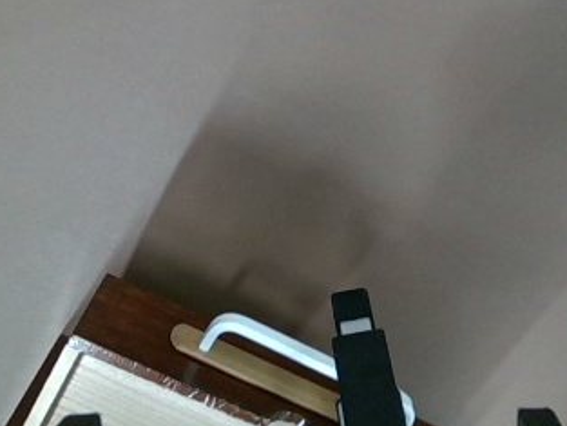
### I'd like the distance from the camera to the point at [337, 167].
A: 0.576 m
B: 1.198 m
A

### Need depth of the point at [513, 341] from the camera.
A: 0.189 m
B: 0.349 m
C: 0.646 m
C

### distance from camera to the point at [547, 13]?
A: 0.498 m
B: 0.114 m
C: 0.238 m
A

### distance the point at [174, 338] and the point at [547, 13]
A: 0.357 m
B: 0.172 m
A

### Estimate how far from the lens the point at [408, 17] is.
A: 0.050 m
B: 0.511 m
C: 0.108 m
D: 0.235 m
B

